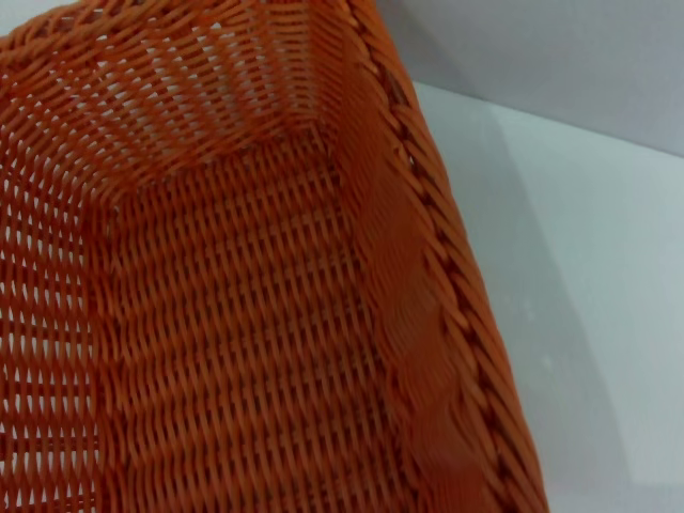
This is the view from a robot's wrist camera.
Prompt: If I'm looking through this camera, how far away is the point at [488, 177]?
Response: Its depth is about 32 cm.

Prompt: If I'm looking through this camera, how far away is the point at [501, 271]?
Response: Its depth is about 31 cm.

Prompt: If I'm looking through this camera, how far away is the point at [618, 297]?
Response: Its depth is about 29 cm.

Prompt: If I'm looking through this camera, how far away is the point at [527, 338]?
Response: Its depth is about 29 cm.

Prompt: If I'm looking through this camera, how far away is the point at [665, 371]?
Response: Its depth is about 27 cm.

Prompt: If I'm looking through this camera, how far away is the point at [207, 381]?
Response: Its depth is about 31 cm.

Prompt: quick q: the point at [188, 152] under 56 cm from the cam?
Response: Yes

